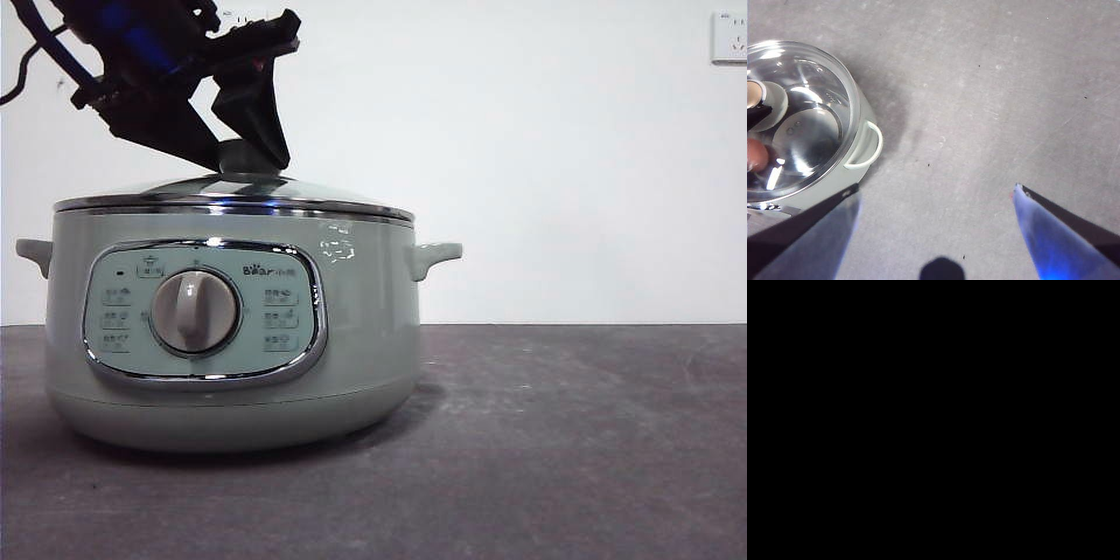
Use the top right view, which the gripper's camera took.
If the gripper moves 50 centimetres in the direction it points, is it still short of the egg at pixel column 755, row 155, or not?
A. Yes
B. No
B
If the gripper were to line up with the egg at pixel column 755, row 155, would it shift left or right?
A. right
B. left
B
